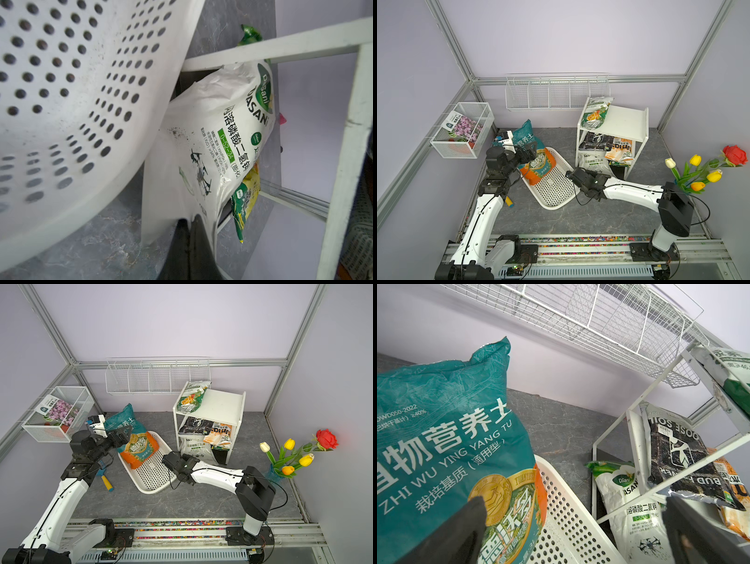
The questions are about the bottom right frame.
### Horizontally speaking, is the teal soil bag at pixel x=406, y=438 right of the tool tip? True or false?
false

### The teal soil bag at pixel x=406, y=438: still ahead of the fingertips after they advance 14 cm in the direction they face? True or false?
false

